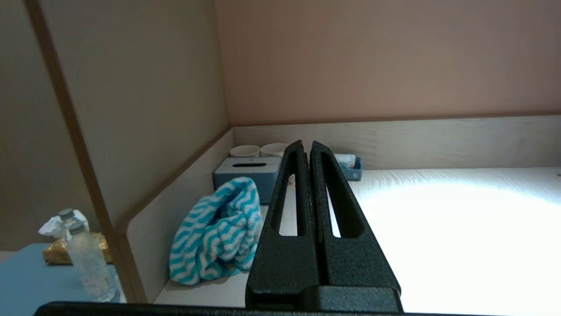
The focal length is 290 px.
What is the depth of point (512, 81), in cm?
74.2
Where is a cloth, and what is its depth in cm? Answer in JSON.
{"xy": [217, 231], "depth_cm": 46.9}
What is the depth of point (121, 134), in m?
0.408
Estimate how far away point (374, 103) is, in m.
0.798
